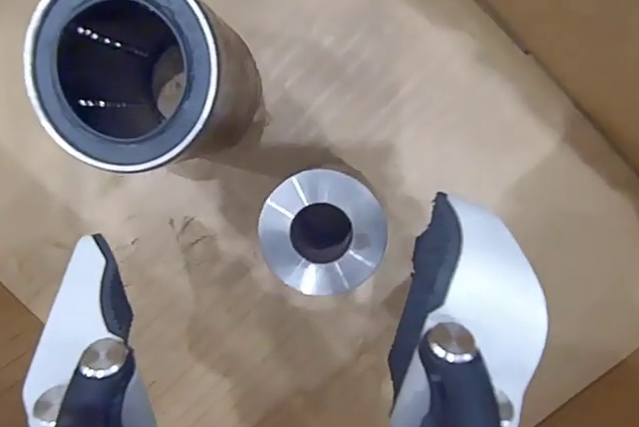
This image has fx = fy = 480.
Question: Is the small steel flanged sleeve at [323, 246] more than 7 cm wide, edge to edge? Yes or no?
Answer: no

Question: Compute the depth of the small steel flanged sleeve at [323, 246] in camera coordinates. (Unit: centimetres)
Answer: 15

